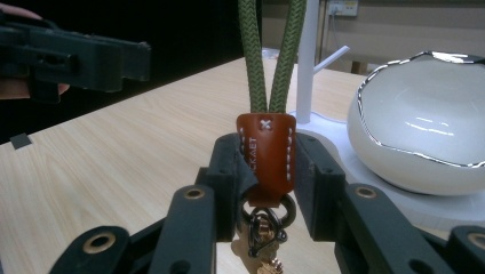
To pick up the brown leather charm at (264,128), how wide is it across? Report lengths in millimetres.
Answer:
Something like 17 millimetres.
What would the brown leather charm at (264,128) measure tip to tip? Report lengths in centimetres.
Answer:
Probably 3.3 centimetres.
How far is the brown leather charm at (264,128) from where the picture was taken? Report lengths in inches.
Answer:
Depth: 3.3 inches.
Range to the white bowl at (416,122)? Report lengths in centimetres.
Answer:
Somewhere near 25.8 centimetres.
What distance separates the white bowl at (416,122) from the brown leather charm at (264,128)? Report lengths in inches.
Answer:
Roughly 9.7 inches in a straight line.
